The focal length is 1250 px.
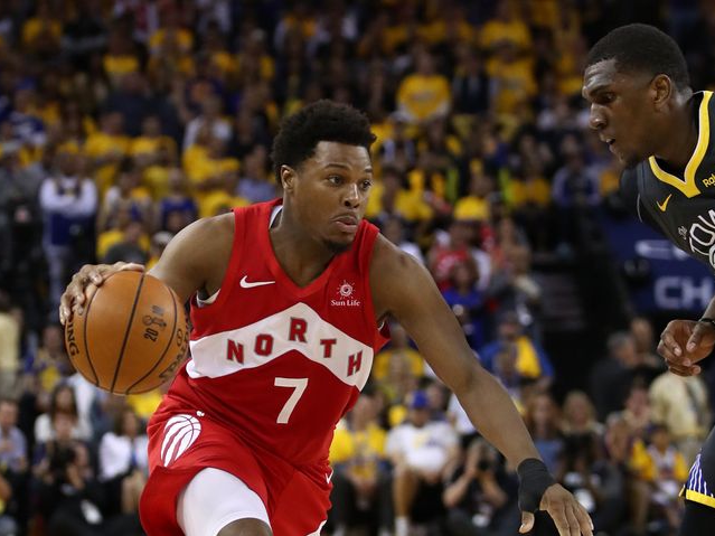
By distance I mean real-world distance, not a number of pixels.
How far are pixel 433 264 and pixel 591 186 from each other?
323cm

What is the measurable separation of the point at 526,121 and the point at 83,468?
7.69 metres

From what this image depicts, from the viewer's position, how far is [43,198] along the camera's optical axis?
13529 mm

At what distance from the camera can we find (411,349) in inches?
504

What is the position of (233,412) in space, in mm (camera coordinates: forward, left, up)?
(4897, 484, -563)

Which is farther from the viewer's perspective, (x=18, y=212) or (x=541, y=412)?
(x=18, y=212)

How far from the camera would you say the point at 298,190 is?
4929mm

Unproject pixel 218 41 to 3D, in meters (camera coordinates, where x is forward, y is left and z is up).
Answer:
(16.29, 1.80, 2.93)

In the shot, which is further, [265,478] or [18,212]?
[18,212]

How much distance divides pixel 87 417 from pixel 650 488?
5.12 metres

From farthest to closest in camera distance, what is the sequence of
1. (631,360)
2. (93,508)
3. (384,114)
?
(384,114)
(631,360)
(93,508)

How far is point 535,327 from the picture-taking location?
13.3 metres

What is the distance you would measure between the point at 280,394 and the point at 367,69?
12.0 m

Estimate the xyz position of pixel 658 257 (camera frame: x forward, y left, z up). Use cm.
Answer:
(1450, -349, 12)

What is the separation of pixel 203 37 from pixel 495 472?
8281 millimetres

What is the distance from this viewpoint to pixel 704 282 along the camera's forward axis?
1423 cm

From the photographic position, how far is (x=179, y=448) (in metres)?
4.74

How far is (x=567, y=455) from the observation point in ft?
35.9

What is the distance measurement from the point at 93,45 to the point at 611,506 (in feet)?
30.9

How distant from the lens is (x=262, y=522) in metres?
4.45

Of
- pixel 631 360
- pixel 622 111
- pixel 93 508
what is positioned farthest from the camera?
pixel 631 360

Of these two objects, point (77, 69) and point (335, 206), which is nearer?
point (335, 206)

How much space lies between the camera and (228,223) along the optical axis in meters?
5.00
